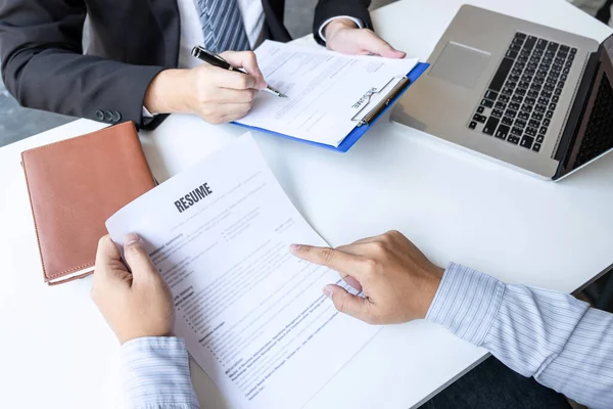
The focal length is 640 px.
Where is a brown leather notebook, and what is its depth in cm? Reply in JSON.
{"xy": [81, 195], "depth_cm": 75.5}
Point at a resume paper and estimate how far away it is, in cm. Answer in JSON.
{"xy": [243, 279], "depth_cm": 71.9}
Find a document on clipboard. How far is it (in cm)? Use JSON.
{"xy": [324, 92], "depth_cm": 84.9}
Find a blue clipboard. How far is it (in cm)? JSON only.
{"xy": [358, 128], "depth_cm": 79.0}
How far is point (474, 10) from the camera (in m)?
1.051
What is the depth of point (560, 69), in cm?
94.0
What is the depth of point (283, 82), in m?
0.879
